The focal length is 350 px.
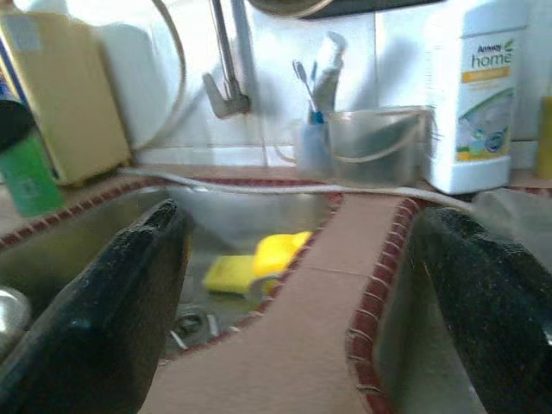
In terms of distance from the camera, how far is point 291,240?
43.3cm

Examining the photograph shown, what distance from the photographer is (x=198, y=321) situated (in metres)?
0.473

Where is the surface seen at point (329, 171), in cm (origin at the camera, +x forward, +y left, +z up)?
(47.5, -7.2, 4.4)

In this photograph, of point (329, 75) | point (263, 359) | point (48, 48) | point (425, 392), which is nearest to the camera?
point (263, 359)

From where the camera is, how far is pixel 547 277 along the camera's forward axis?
2.49 inches

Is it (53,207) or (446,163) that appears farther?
(53,207)

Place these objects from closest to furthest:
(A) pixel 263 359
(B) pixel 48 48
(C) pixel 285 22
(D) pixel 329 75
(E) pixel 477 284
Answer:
(E) pixel 477 284 < (A) pixel 263 359 < (D) pixel 329 75 < (C) pixel 285 22 < (B) pixel 48 48

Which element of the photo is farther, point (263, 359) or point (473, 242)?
point (263, 359)

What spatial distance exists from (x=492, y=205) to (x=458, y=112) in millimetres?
103

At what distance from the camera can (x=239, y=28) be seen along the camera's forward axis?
0.513m

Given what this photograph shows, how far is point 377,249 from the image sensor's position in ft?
0.990

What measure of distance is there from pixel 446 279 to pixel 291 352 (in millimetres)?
149

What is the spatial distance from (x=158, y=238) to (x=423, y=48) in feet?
1.474

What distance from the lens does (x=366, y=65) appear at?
0.457 metres

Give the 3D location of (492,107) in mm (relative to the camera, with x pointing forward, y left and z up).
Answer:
(342, -213, 95)

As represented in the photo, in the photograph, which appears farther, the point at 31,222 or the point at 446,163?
the point at 31,222

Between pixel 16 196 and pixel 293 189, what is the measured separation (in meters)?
0.397

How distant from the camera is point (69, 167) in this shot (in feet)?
1.877

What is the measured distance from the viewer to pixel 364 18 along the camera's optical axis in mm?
438

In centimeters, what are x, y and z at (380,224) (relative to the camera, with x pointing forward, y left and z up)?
(34.3, -10.3, -2.1)

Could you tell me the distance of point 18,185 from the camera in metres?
0.489

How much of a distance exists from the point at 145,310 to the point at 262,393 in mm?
145

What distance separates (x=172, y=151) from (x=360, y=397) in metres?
0.580
